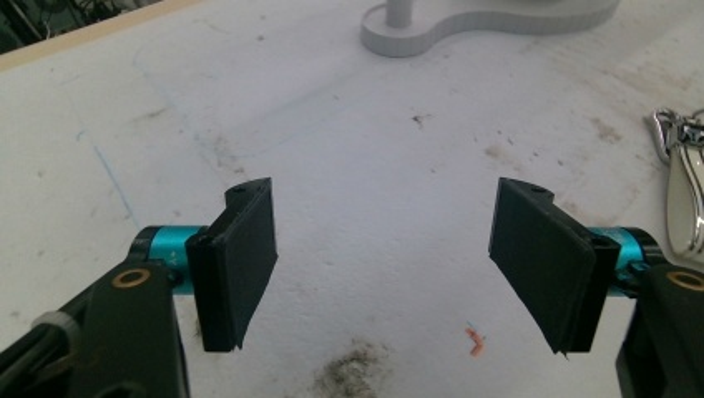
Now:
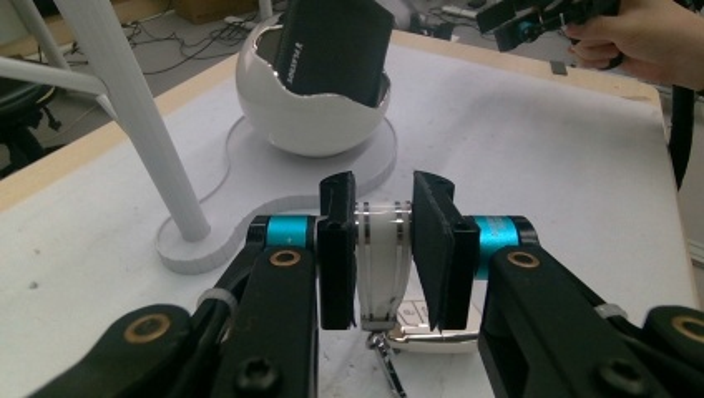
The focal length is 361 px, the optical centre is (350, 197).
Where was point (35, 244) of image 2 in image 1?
[262, 14]
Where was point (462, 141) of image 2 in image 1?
out of view
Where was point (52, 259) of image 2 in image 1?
[274, 25]
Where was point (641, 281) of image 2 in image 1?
out of view
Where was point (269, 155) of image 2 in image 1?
out of view
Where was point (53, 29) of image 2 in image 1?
out of view
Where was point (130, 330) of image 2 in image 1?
on the gripper
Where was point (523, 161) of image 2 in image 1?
out of view
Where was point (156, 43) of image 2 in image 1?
out of view
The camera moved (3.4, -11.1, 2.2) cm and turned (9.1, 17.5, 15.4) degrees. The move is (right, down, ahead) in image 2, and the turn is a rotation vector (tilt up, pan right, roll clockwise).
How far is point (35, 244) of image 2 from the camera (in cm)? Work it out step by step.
In image 1: (262, 14)
Lens distortion: small
Corrected for the turn = (262, 14) rotated by (-9.1, -17.5, -15.4) degrees = (98, 107)
Disparity in y = 107 - 244 = -137 px
Pixels from centre = 107 - 197 = -90 px
Depth = (focal length * move down - pixels from centre * move ahead) / disparity = (361 * (-11.1) - (-90) * 2.2) / (-137) = (-4007.1 - (-198)) / (-137) = -3809.1 / (-137) = 27.8 cm
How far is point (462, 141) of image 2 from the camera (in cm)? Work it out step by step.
In image 1: out of view, so can't triangulate
Estimated depth ~ 39.4 cm
